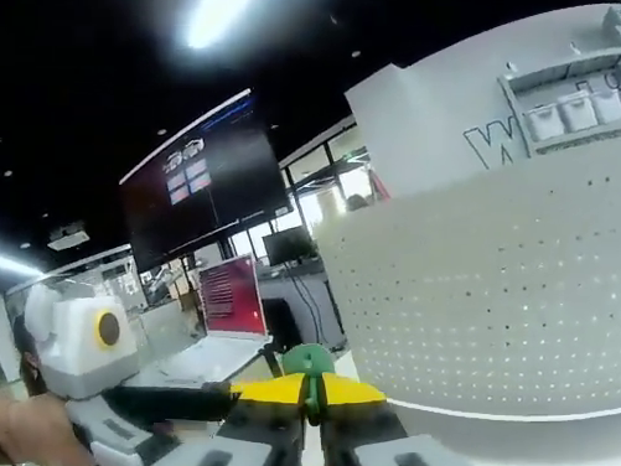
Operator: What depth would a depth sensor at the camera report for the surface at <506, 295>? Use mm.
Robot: around 244 mm
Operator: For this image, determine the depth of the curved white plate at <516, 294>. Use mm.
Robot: around 233 mm
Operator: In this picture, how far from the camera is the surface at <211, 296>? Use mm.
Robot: around 846 mm
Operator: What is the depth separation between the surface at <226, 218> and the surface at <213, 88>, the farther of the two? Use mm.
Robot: around 1567 mm
